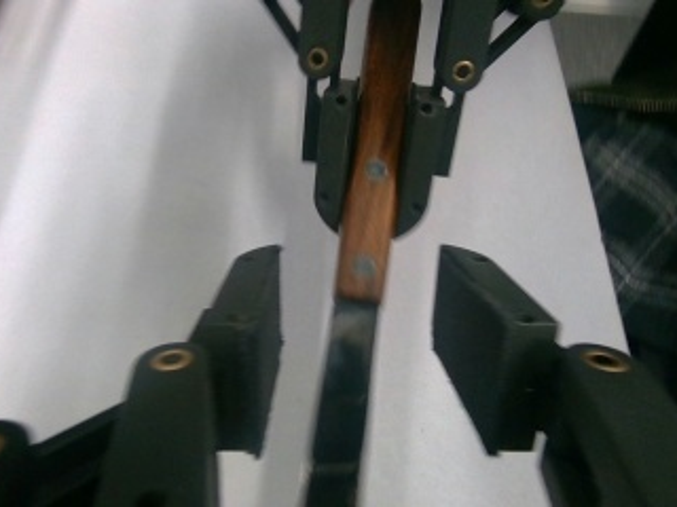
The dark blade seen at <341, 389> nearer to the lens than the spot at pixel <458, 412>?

Yes

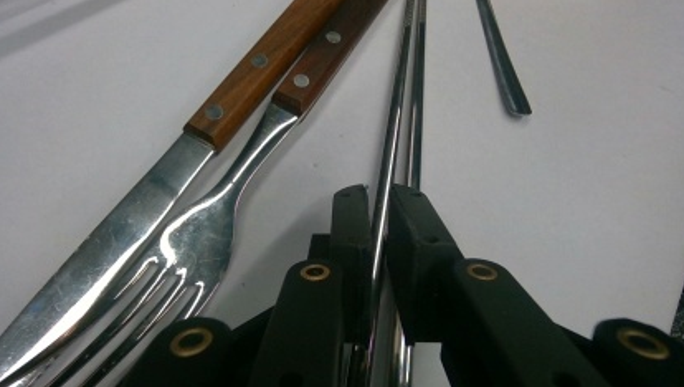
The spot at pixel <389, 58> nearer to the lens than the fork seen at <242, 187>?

No

